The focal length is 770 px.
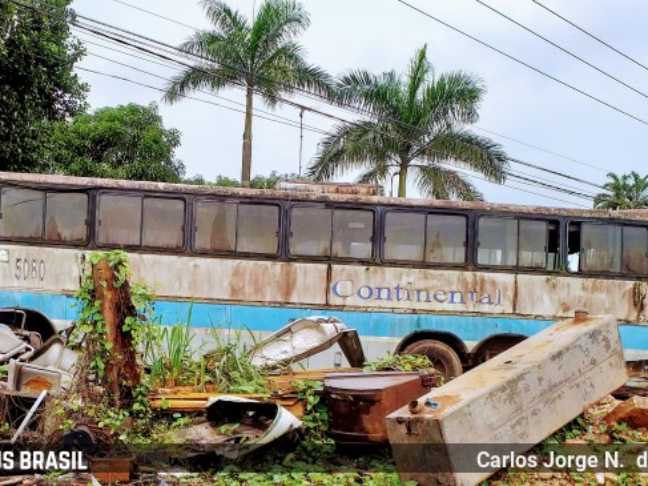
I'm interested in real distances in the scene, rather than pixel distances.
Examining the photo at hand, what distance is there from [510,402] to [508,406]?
0.03m

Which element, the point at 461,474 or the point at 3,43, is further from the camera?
the point at 3,43

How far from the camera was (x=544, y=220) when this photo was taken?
43.6 ft

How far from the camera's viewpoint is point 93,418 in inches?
267

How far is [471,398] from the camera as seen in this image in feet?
19.5

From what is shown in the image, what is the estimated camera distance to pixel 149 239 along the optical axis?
1261cm

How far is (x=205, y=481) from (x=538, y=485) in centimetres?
270

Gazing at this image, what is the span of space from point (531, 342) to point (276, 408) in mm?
2586

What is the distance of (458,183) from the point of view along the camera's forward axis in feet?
79.8

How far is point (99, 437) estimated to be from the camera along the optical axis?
6618 mm

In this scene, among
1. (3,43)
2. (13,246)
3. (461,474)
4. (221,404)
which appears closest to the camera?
(461,474)

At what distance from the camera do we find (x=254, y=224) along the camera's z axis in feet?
42.1

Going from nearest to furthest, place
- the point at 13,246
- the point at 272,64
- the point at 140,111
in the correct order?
the point at 13,246 < the point at 272,64 < the point at 140,111

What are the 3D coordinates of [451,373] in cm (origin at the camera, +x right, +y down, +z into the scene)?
(210, 215, 1275)

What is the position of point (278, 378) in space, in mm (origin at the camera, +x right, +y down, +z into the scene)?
(-471, 1412, 8032)

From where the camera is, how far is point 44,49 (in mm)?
18936

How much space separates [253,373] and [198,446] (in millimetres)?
1476

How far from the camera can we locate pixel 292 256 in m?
12.8

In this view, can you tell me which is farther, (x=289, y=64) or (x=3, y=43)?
(x=289, y=64)

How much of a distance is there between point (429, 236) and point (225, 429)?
274 inches

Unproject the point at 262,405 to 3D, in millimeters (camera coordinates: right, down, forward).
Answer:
(-558, 1478, 7027)

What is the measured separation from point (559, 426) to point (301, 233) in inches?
268

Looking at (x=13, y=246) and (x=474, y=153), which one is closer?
(x=13, y=246)
